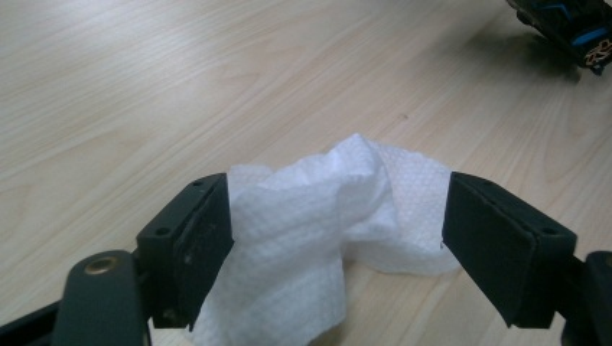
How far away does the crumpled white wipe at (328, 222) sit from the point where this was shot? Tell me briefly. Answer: Roughly 107 mm from the viewpoint.
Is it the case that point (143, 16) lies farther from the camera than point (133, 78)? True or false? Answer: true
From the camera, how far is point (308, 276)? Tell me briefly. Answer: It's roughly 109 mm from the lens.
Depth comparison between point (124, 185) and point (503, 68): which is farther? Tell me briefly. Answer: Point (503, 68) is deeper.
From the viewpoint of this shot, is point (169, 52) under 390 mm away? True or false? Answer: true
